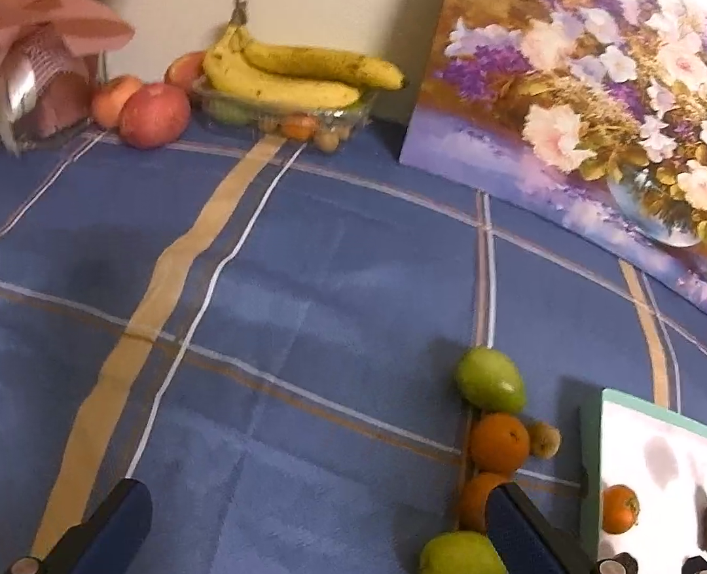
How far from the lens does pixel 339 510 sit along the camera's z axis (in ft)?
0.630

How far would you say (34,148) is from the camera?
0.356 meters

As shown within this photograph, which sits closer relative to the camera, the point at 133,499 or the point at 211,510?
the point at 133,499

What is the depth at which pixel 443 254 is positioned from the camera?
334mm

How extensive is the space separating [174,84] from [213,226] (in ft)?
0.756

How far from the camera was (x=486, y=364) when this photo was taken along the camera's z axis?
0.237m

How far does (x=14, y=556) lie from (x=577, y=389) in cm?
40.8

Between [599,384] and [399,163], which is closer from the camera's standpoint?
[599,384]

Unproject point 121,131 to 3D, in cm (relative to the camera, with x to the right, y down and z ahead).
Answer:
(-23.2, -17.5, 34.8)

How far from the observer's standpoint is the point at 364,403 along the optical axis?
0.237 meters

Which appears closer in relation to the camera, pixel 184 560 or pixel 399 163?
pixel 184 560

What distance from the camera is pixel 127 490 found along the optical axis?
0.079 metres

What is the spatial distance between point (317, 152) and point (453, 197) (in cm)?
14.6

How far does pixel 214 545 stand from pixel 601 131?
491 mm

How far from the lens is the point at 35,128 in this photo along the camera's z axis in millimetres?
335

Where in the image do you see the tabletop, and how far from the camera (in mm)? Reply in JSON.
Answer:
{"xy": [243, 309], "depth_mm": 261}

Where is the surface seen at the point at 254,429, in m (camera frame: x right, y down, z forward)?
(-0.056, 0.080, 0.212)

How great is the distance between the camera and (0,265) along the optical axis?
0.245 metres
